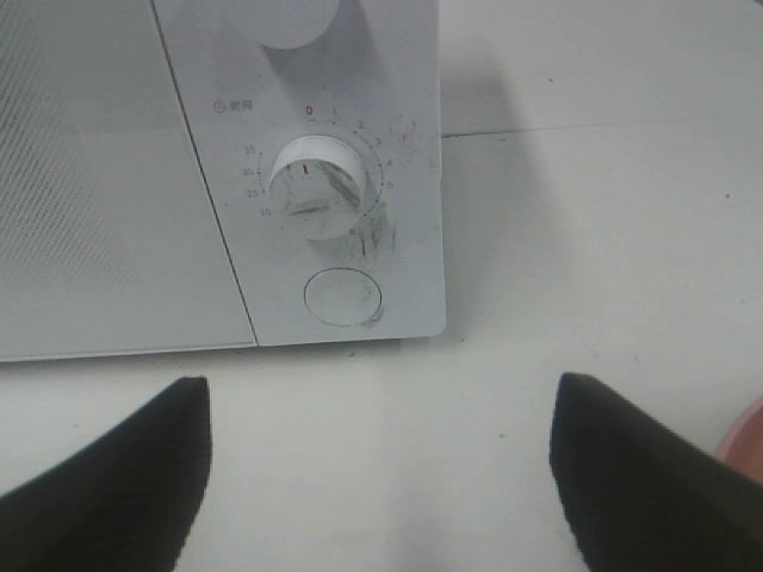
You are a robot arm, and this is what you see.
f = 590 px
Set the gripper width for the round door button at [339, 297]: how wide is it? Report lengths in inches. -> Approximately 1.4 in.
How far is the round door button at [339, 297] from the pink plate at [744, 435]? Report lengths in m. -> Approximately 0.167 m.
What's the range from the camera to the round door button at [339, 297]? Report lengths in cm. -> Approximately 27.2 cm.
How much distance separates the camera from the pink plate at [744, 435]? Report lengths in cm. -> Approximately 22.0 cm.
